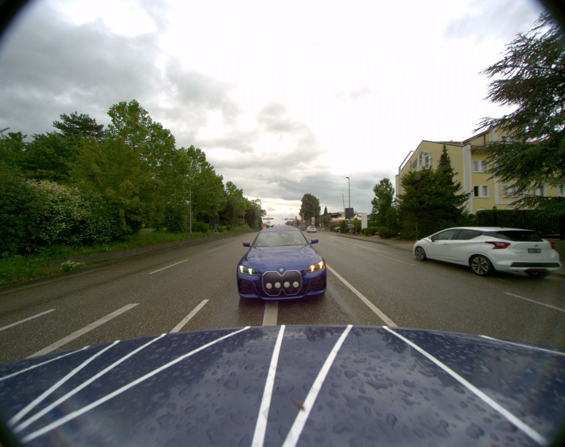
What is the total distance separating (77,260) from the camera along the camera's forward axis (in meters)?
8.46

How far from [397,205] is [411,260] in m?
9.31

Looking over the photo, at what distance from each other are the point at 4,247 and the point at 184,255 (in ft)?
22.7

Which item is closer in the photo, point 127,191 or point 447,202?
point 127,191

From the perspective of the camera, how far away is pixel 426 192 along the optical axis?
591 inches

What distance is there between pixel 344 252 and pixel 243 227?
139ft

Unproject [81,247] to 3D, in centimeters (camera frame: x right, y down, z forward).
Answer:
(-1001, 106, 982)

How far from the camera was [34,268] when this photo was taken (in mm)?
7006

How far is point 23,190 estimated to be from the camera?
713 cm

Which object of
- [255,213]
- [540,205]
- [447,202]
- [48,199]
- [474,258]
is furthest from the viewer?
[255,213]

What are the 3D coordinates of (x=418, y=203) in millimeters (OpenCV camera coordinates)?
(10556, -1738, 15507)

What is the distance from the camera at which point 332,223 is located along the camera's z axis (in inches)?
2056

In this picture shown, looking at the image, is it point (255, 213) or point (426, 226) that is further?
point (255, 213)

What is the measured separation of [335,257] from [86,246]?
12455 millimetres

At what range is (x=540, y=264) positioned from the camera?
4433 millimetres

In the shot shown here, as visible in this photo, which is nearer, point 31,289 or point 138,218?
point 31,289

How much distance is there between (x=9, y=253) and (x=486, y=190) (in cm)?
4012

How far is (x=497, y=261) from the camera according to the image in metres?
5.25

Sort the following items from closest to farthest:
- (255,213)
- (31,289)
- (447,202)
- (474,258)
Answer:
(474,258), (31,289), (447,202), (255,213)

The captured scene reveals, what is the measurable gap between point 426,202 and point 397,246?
12.9 feet

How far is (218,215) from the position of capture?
28457mm

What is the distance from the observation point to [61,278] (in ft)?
24.2

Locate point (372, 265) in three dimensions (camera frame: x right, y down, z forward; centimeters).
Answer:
(352, 159, 786)
